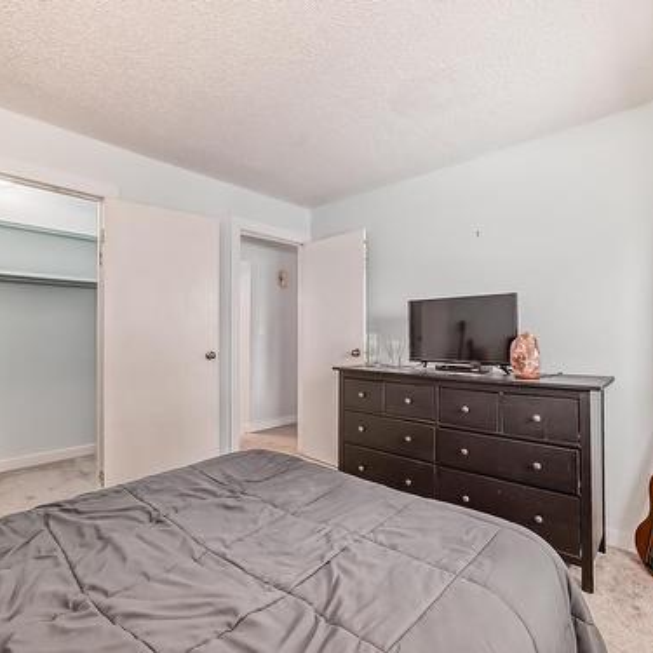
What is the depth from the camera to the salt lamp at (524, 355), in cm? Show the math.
Opposite edges: (525, 332), (524, 379)
Real size across the view ~ 26.0 cm
Size in pixels = sqrt((525 - 524)**2 + (379 - 332)**2) = 47 px
Focal length ~ 400 px
Distance from the camera = focal length * real size / size in pixels = 400 * 26.0 / 47 = 221.3 cm
